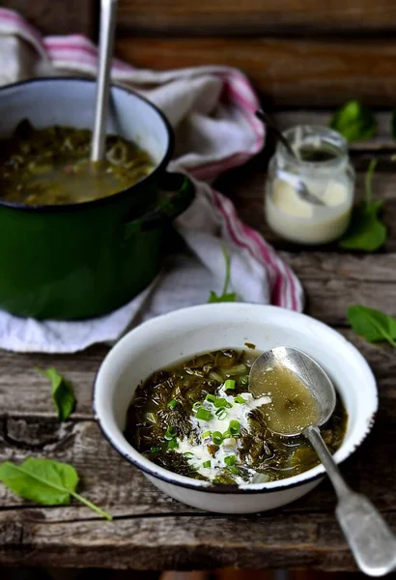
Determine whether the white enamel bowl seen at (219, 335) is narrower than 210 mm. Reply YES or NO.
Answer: YES
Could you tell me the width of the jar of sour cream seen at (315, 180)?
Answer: 62 mm
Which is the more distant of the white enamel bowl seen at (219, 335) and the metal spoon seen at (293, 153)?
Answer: The metal spoon
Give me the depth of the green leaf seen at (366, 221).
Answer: 955 mm
